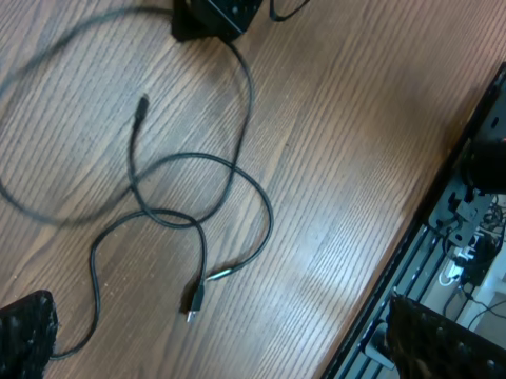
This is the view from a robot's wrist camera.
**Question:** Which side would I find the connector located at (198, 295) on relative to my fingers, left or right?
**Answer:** left

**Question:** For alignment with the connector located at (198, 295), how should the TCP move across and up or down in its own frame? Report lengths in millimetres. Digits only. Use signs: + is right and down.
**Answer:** (-31, 195)

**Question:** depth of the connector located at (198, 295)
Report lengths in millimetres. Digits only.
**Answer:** 372

